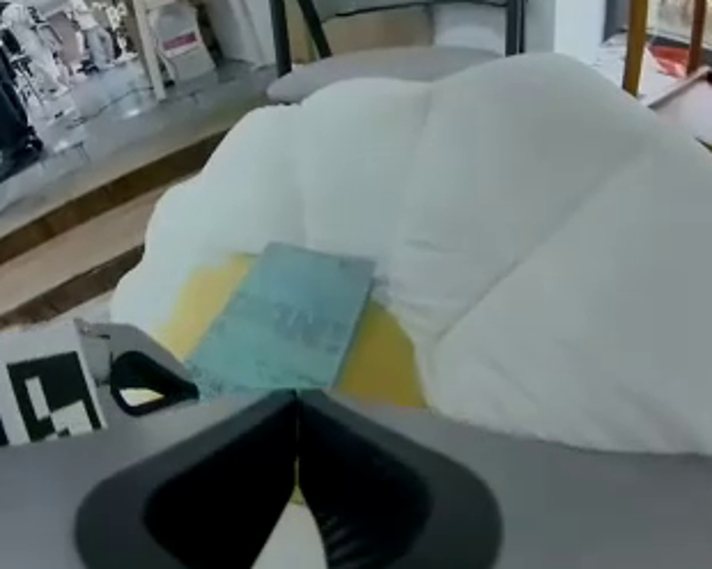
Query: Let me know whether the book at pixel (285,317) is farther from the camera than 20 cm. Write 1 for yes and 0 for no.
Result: 1
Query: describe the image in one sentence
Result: A wrist or gripper camera looks over dark gripper jaws at a puffy white cushioned chair with a teal book on its yellow seat, in a cluttered room.
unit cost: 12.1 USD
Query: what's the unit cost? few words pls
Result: 12.1 USD
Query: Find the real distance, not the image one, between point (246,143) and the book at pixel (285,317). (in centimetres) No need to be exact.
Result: 32 cm
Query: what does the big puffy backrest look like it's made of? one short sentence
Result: It looks like soft padded fabric.
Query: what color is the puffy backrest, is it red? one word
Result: White
